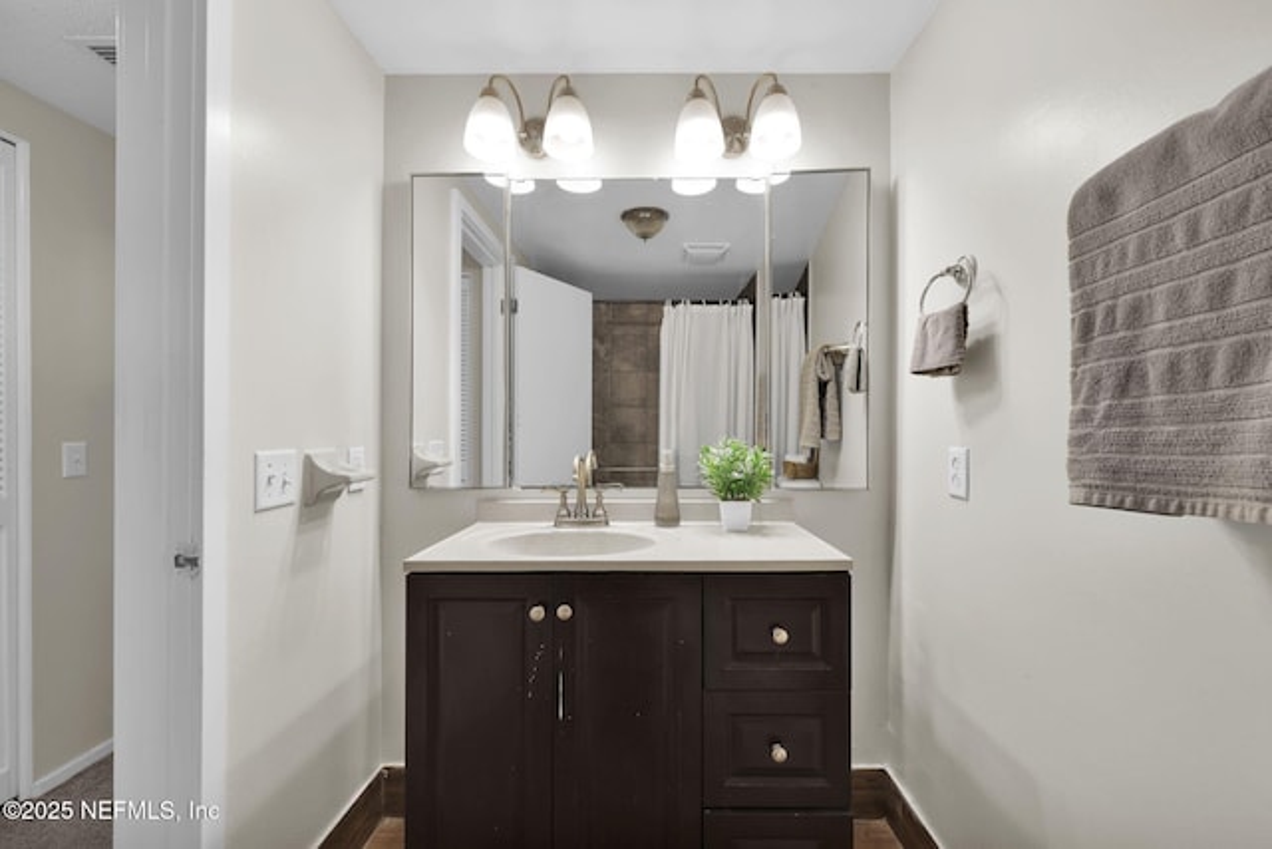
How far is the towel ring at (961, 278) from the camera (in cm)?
148.0
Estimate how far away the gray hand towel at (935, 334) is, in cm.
144.3
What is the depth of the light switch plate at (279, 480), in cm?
140.4
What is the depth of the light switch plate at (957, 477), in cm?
152.1
